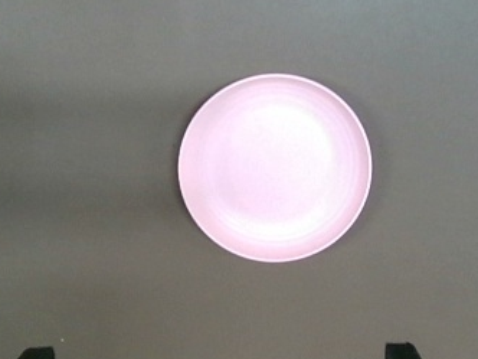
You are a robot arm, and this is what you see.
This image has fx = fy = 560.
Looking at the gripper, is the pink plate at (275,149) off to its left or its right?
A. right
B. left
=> A
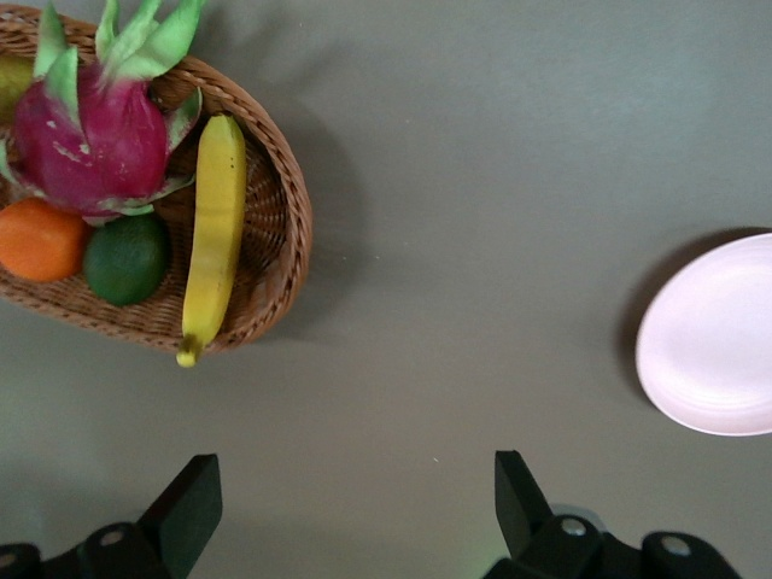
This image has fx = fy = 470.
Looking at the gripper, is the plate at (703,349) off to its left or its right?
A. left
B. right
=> B
